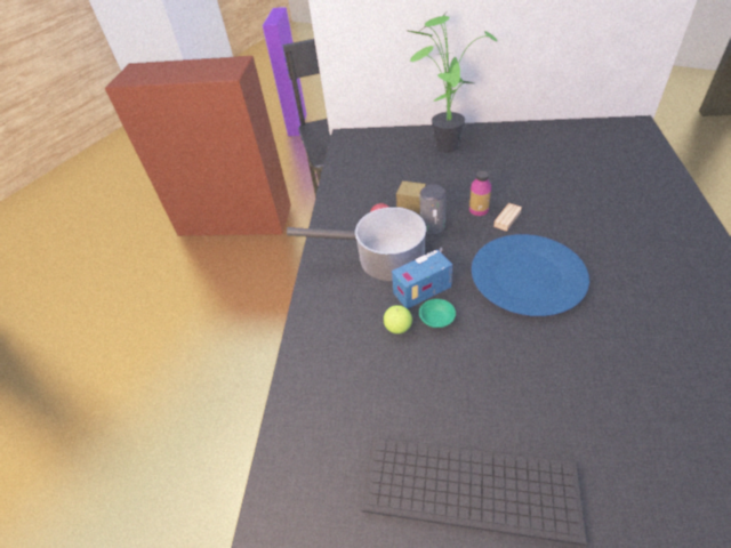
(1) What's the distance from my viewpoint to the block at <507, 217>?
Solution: Approx. 1.28 metres
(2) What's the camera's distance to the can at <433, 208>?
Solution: Approx. 1.22 metres
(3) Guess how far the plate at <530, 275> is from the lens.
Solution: Approx. 1.15 metres
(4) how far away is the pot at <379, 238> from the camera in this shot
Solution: Approx. 1.29 metres
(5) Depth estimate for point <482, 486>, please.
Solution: Approx. 0.82 metres
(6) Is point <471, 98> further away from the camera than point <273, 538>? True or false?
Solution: True
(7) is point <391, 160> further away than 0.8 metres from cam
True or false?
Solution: True
